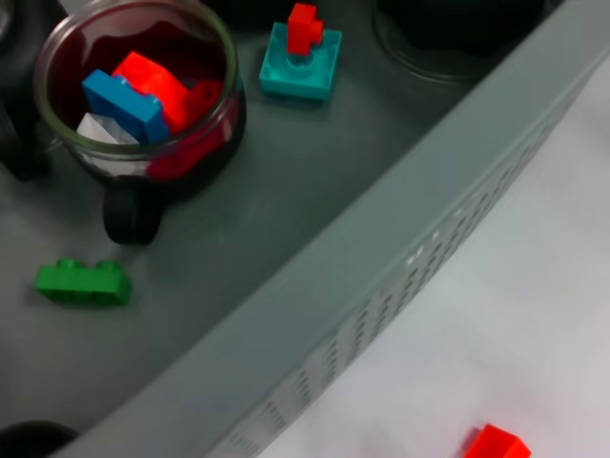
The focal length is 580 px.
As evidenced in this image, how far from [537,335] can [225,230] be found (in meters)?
0.13

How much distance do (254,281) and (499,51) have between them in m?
0.15

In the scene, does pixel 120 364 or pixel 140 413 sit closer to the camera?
pixel 140 413

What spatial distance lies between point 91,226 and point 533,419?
0.620ft

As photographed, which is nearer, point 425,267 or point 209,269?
point 425,267

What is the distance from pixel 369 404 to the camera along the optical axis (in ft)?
0.71

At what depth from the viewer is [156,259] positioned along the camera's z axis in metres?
0.24

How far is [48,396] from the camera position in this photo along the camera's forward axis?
0.22 meters

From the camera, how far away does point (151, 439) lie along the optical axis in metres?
0.07

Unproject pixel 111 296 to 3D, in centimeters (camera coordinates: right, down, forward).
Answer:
(-7.1, 2.4, 22.3)

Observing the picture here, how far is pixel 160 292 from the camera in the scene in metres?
0.23

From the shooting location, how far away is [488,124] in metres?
0.08

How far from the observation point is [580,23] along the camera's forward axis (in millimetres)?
88

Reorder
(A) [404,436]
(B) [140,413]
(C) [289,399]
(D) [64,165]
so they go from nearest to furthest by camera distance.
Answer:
(B) [140,413], (C) [289,399], (A) [404,436], (D) [64,165]

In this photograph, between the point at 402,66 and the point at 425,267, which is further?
the point at 402,66

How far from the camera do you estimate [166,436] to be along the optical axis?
0.07 meters

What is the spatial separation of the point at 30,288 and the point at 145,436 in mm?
193

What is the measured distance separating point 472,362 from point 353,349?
69 mm

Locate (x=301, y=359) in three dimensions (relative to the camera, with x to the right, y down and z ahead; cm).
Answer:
(0.0, 1.5, 6.9)

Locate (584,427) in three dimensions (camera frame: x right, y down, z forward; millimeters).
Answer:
(104, 71, 212)

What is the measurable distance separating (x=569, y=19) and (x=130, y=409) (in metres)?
0.08

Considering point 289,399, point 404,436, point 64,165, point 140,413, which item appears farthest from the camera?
point 64,165

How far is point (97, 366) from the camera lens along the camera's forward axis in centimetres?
22.3
